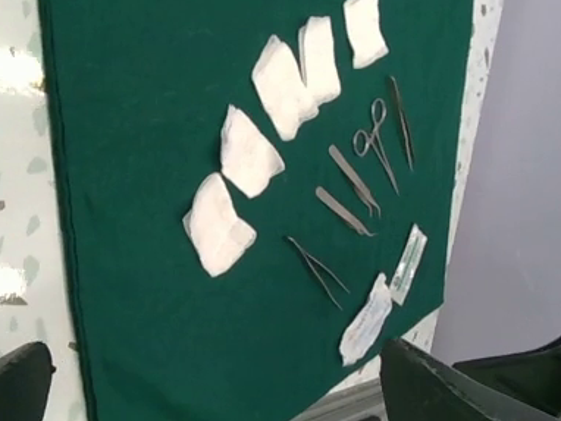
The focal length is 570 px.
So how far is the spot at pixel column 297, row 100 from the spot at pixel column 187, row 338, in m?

0.211 metres

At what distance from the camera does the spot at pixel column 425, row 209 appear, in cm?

73.3 centimetres

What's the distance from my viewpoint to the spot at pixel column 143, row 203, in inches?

14.5 inches

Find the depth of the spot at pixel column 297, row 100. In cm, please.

47.8 centimetres

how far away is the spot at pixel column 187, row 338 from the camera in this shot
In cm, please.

42.1 centimetres

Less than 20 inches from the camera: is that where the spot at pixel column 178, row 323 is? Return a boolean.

true

